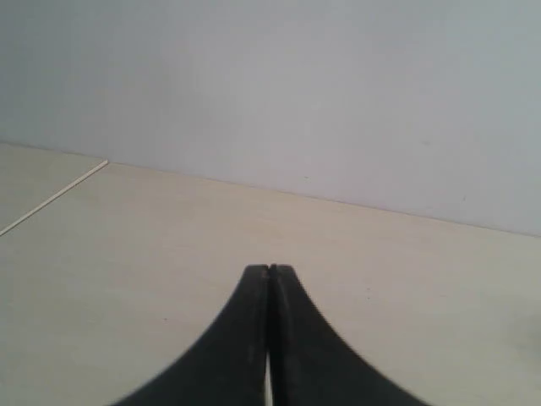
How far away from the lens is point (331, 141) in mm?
650

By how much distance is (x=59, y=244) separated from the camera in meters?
0.49

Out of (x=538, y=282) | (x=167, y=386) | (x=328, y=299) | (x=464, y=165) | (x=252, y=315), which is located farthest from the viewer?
(x=464, y=165)

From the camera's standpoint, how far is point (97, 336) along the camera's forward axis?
0.37m

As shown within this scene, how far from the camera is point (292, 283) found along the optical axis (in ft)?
0.34

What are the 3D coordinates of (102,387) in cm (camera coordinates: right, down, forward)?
(-12.9, 15.8, 32.7)

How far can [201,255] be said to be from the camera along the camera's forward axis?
0.51 m

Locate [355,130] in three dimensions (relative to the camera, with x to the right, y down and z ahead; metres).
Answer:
(0.132, -0.082, 0.637)

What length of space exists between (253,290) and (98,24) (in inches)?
25.33

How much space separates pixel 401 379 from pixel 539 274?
314 mm

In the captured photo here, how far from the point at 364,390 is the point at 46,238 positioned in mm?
520

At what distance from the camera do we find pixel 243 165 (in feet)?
2.28

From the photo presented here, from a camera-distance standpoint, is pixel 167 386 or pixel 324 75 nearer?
pixel 167 386

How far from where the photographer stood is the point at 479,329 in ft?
1.45

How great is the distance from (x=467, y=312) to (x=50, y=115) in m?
0.69

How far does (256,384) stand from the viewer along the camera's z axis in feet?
0.21

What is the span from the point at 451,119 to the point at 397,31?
150mm

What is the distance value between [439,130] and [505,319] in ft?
0.90

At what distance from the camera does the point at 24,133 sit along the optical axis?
0.73 metres

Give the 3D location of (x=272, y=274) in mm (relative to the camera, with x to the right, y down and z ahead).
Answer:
(1, 23, 108)

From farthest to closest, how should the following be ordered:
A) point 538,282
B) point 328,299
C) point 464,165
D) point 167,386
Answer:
point 464,165 → point 538,282 → point 328,299 → point 167,386

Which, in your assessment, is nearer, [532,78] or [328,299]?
[328,299]

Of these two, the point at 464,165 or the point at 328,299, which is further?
the point at 464,165
